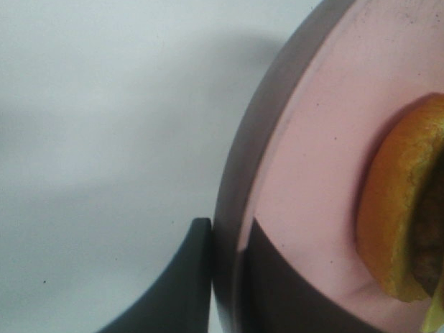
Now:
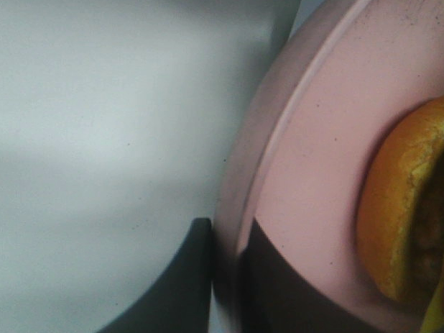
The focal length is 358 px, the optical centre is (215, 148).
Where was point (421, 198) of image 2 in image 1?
moved
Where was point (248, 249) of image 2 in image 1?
on the gripper
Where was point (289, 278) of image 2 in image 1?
on the gripper
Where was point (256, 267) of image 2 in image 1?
on the gripper
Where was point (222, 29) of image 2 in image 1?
out of view
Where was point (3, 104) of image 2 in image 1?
out of view
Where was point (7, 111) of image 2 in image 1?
out of view
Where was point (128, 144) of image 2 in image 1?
out of view
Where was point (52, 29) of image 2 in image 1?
out of view
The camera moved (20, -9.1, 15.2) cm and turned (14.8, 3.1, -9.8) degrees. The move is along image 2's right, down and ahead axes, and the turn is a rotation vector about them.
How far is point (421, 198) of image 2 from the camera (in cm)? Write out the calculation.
Match in image 1: it moved, so can't triangulate
Estimated depth ≈ 13.7 cm
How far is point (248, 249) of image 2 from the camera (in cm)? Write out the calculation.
Match in image 1: it moves with the camera, so can't triangulate
Estimated depth ≈ 9.0 cm
